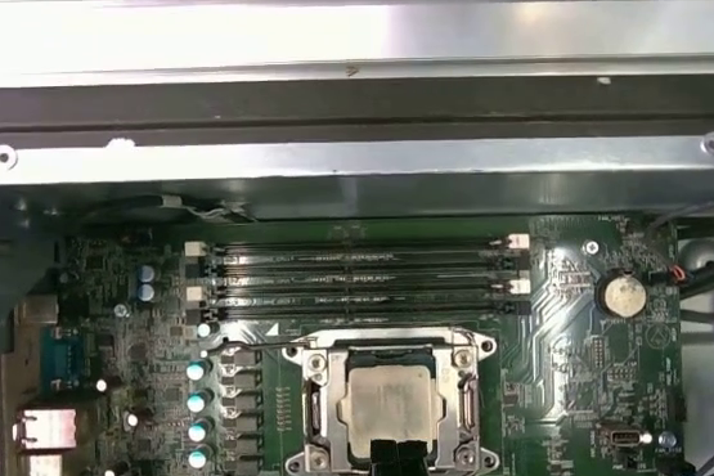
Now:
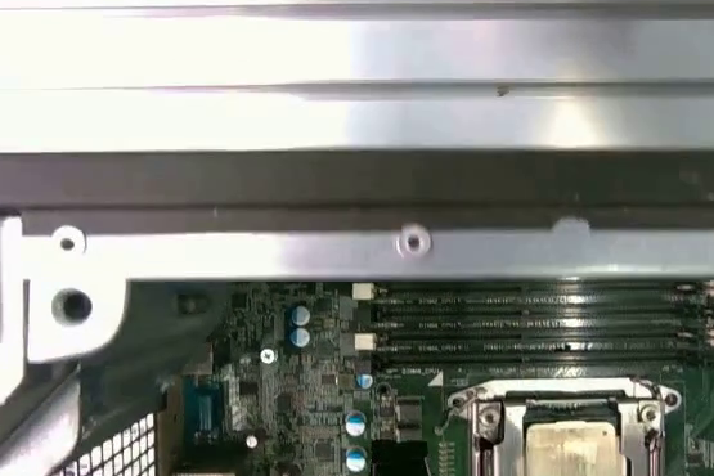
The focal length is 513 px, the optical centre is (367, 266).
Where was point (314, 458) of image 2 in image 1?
[164, 402]
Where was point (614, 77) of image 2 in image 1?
[452, 56]
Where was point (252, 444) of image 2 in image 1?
[102, 387]
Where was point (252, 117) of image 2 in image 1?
hidden
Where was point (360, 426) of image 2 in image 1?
[199, 371]
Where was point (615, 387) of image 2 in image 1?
[435, 335]
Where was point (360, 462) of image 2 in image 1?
[199, 403]
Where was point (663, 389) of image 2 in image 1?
[478, 336]
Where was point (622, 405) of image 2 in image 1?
[437, 351]
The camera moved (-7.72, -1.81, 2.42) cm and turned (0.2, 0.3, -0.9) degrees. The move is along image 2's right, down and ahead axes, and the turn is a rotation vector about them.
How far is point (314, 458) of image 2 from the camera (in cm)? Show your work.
Same point in image 1: (164, 402)
Lens distortion: small
Corrected for the turn = (164, 402) rotated by (-0.2, -0.3, 0.9) degrees = (159, 401)
Shift in x = 159 − 314 = -155 px
Pixels from centre = 159 − 367 = -208 px
Depth = (focal length × move right − pixels from centre × move ahead) / shift = (513 × (-7.72) − (-208) × 2.42) / (-155) = (-3960.36 − (-503.36)) / (-155) = -3457 / (-155) = 22.3 cm
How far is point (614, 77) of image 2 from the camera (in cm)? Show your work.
Same point in image 1: (452, 56)
Lens distortion: small
Corrected for the turn = (452, 56) rotated by (-0.2, -0.3, 0.9) degrees = (452, 60)
Shift in x = 452 − 614 = -162 px
Pixels from centre = 452 − 367 = 85 px
Depth = (focal length × move right − pixels from centre × move ahead) / shift = (513 × (-7.72) − 85 × 2.42) / (-162) = (-3960.36 − 205.7) / (-162) = -4166.06 / (-162) = 25.7 cm
